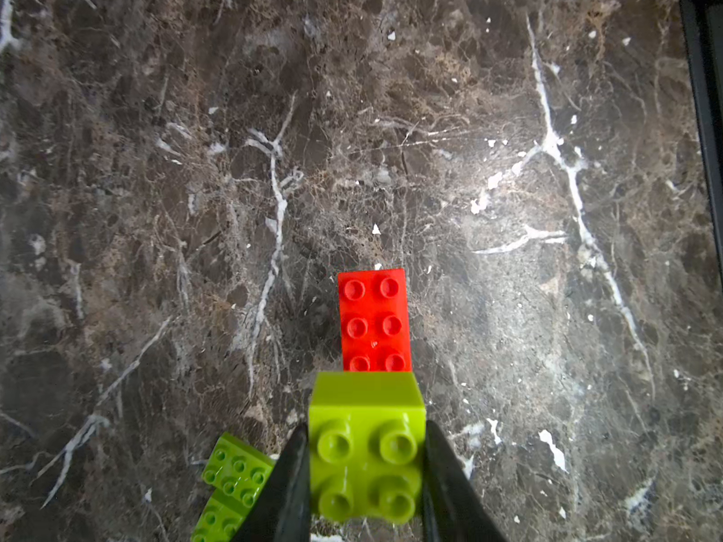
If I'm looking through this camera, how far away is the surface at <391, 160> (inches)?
9.5 inches
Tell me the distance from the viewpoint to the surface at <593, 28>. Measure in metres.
0.241 metres
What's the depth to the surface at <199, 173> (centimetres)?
24.6 centimetres
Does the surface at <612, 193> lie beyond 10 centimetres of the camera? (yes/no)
Yes
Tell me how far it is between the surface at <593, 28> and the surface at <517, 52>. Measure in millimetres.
64 millimetres
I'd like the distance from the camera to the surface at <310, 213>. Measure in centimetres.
24.2 centimetres
